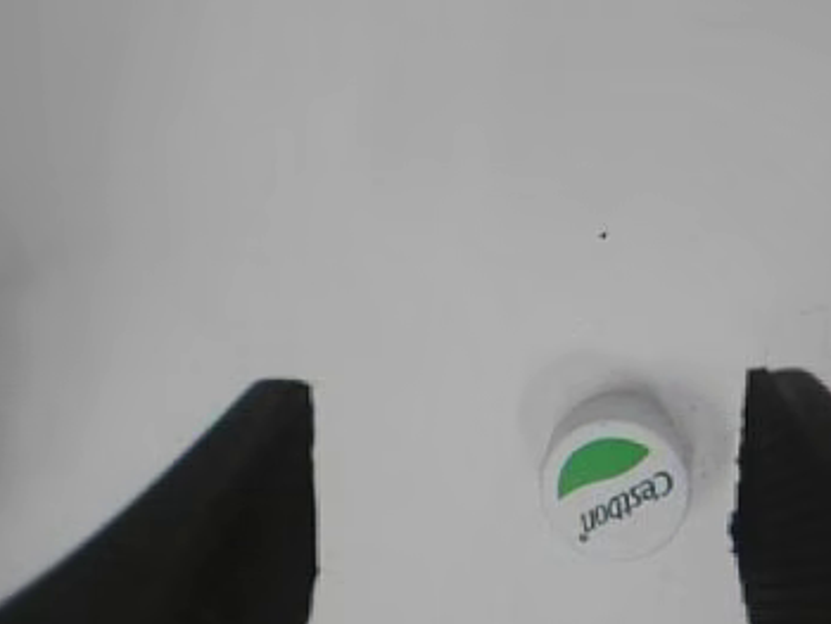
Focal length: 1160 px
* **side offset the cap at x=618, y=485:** right: 0.020 metres
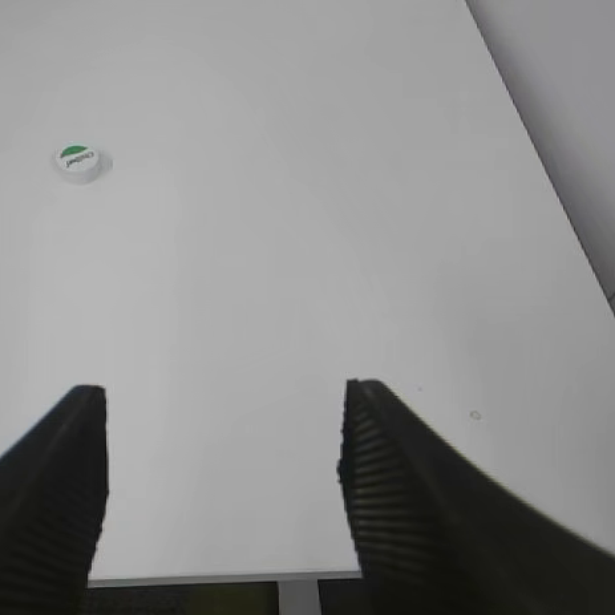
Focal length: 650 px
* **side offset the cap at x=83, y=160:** left: 0.099 metres
